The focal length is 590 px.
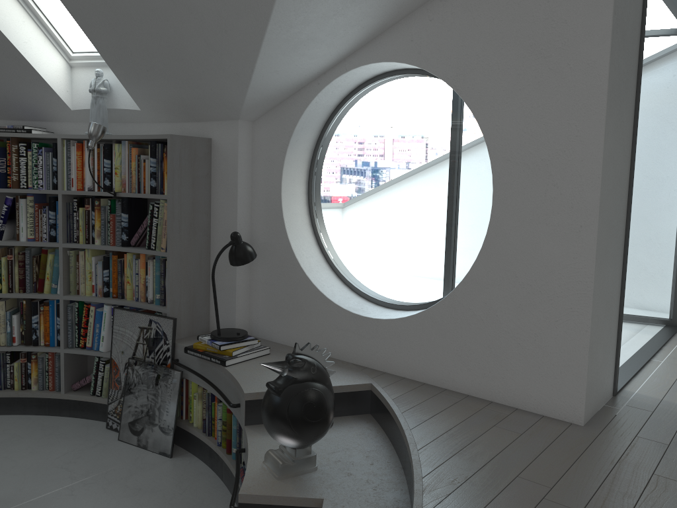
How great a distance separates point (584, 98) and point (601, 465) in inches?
61.4

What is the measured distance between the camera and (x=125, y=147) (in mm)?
4025

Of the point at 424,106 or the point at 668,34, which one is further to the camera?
the point at 424,106

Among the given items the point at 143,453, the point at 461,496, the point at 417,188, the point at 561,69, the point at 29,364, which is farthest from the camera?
the point at 417,188

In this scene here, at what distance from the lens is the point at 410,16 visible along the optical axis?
125 inches

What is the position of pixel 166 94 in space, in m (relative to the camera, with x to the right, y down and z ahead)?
(-1.15, -0.94, 3.92)

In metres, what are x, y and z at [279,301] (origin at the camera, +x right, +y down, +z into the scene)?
(-0.39, 0.44, 3.90)

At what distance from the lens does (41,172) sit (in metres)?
4.15

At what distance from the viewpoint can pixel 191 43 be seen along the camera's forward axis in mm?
3269

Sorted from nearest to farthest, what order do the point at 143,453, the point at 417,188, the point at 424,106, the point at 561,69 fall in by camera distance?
the point at 561,69 → the point at 143,453 → the point at 417,188 → the point at 424,106

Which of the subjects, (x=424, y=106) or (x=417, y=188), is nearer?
(x=417, y=188)

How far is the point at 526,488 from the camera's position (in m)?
2.14

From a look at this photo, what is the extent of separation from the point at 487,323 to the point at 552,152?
90cm

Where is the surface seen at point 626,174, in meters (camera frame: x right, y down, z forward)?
(1.45, -0.31, 2.96)

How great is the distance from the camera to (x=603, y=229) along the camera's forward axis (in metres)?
2.71

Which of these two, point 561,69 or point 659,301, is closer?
point 561,69

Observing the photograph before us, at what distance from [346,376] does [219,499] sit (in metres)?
0.98

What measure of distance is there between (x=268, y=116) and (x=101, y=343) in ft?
6.63

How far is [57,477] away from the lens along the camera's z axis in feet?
11.3

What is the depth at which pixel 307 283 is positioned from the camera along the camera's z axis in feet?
12.3

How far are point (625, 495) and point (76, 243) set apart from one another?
374cm

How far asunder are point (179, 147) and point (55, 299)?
1553 millimetres

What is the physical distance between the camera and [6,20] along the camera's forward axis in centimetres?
370
